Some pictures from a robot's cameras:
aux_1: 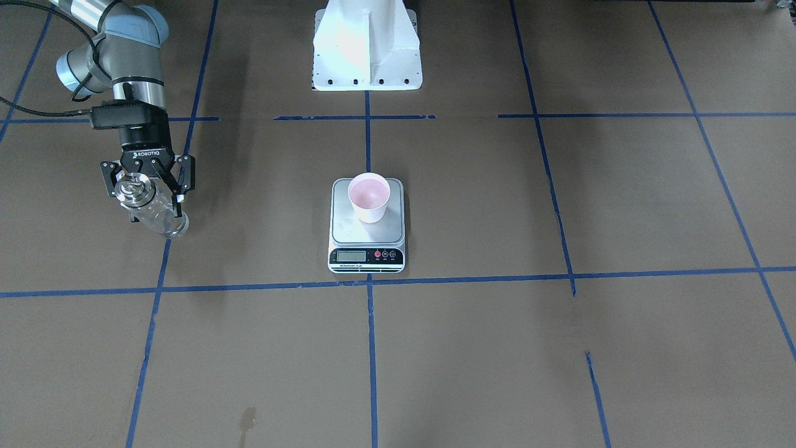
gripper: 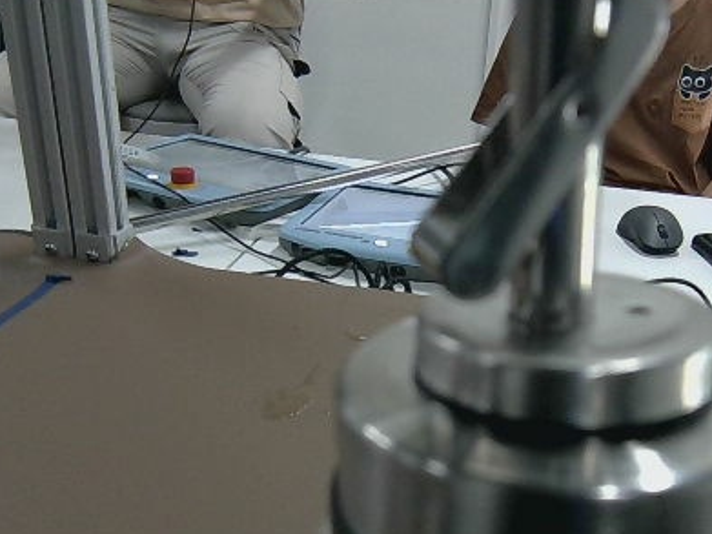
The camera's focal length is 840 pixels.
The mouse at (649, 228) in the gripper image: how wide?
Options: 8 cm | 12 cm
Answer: 8 cm
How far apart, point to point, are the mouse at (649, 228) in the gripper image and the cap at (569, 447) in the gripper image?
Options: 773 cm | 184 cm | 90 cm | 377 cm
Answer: 90 cm
